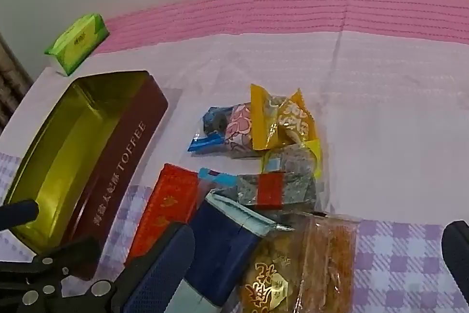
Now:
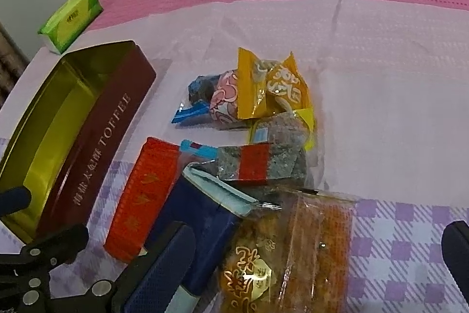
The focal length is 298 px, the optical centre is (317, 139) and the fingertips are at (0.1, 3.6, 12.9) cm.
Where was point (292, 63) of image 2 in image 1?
[299, 99]
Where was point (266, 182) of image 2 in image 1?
[281, 206]
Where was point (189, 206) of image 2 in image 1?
[211, 227]
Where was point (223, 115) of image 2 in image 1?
[238, 146]
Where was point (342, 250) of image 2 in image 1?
[348, 264]
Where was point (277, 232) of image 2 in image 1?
[290, 249]
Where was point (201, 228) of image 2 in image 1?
[223, 247]
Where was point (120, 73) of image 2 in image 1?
[135, 101]
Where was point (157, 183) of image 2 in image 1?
[176, 206]
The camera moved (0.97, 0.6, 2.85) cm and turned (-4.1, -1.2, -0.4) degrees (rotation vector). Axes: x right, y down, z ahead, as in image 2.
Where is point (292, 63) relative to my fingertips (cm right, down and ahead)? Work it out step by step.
Match in image 1: (299, 99)
Lens distortion: too large to triangulate
Depth ≈ 23.4 cm
Right of the camera = (x - centre x) · depth / focal length = (292 - 317) · 23.4 / 298 = -2.0 cm
Down from the camera = (y - centre y) · depth / focal length = (63 - 139) · 23.4 / 298 = -6.0 cm
From the fingertips = (right, down, depth) - fingertips = (-2.0, -6.0, 23.4) - (0.1, 3.6, 12.9) = (-2.1, -9.6, 10.5) cm
Between the fingers? no
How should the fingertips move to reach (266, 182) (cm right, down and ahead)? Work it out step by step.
Match in image 1: (281, 206)
Lens distortion: small
Corrected for the turn = (281, 206) rotated by (4.1, 1.2, 0.4) degrees = (287, 184)
Parallax in x = 287 - 266 = 21 px
Pixels from centre = 287 - 317 = -30 px
Depth = (focal length · move right - pixels from centre · move ahead) / parallax = (298 · 0.97 - (-30) · 2.85) / 21 = (289.06 - (-85.5)) / 21 = 374.56 / 21 = 17.8 cm
Right of the camera = (x - centre x) · depth / focal length = (266 - 317) · 17.8 / 298 = -3.0 cm
Down from the camera = (y - centre y) · depth / focal length = (182 - 139) · 17.8 / 298 = 2.6 cm
From the fingertips = (right, down, depth) - fingertips = (-3.0, 2.6, 17.8) - (0.1, 3.6, 12.9) = (-3.1, -1.0, 4.9) cm
Between the fingers? no
